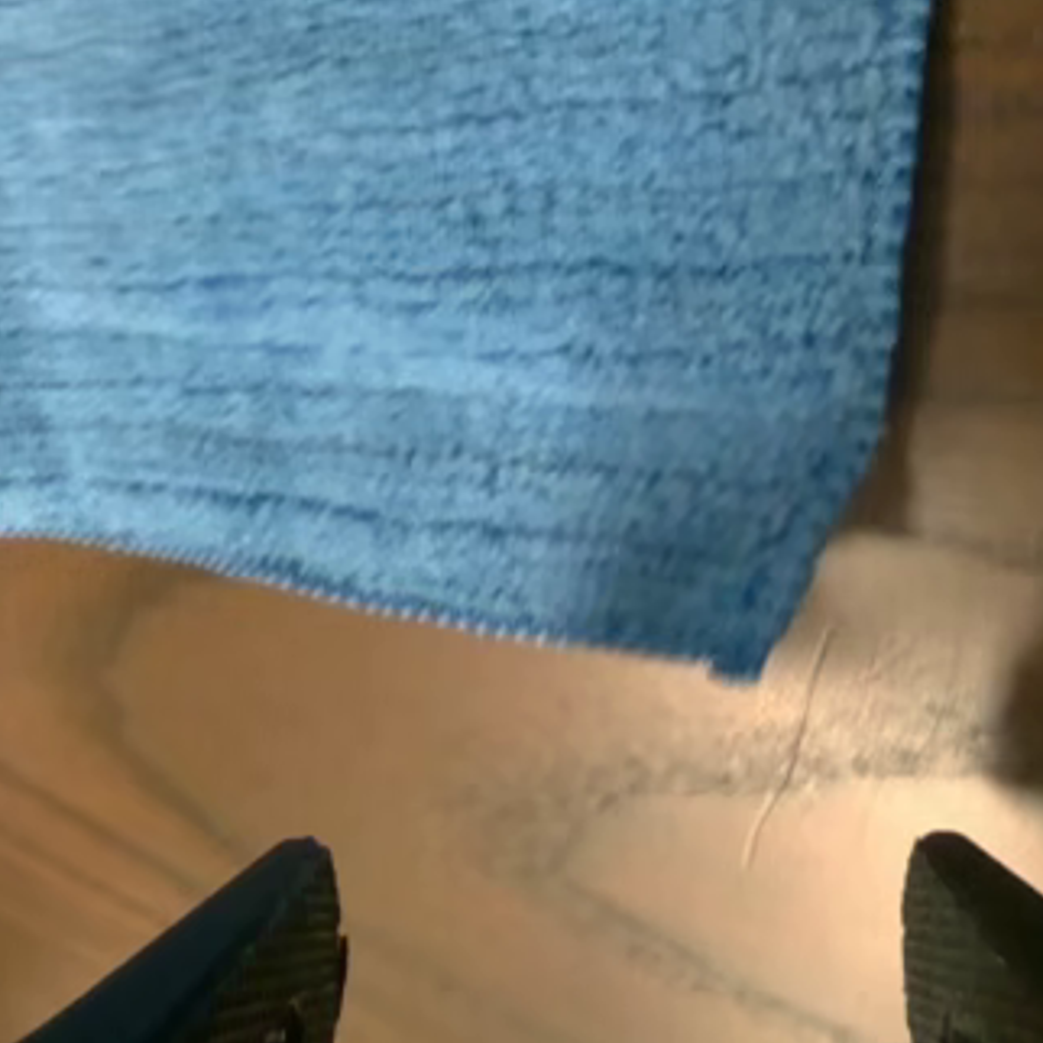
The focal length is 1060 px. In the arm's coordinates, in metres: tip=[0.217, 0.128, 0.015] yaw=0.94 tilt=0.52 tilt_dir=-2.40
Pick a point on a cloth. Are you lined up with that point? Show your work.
Cloth: pixel (312, 273)
Spot straight below the gripper: (733, 773)
Offset right in the picture ≈ -0.054 m
Offset up in the picture ≈ 0.052 m
Picture right, in the arm's axes = (cos(yaw), sin(yaw)) = (cos(0.94), sin(0.94)) = (0.590, 0.808)
Picture up, in the arm's axes = (-sin(yaw), cos(yaw)) = (-0.808, 0.590)
Move = offset right × picture right + offset up × picture up = -0.054 × (0.590, 0.808) + 0.052 × (-0.808, 0.590) = (-0.074, -0.013) m
New position = tip + move = (0.217, 0.128) + (-0.074, -0.013) = (0.143, 0.115) m
Distance to move = √((-0.074)² + (-0.013)²) = 0.075 m
Lined up (within 0.02 m)? 0.075 ≥ 0.02, so no
